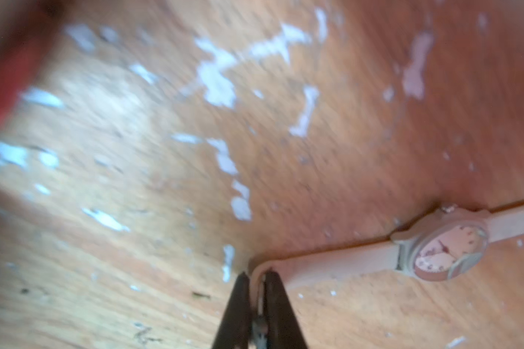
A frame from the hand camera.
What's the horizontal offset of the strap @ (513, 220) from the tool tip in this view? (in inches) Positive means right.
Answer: +3.9
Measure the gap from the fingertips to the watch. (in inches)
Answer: 2.7
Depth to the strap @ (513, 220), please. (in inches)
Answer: 3.8
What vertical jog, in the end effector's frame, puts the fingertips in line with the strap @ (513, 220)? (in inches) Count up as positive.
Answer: +0.8
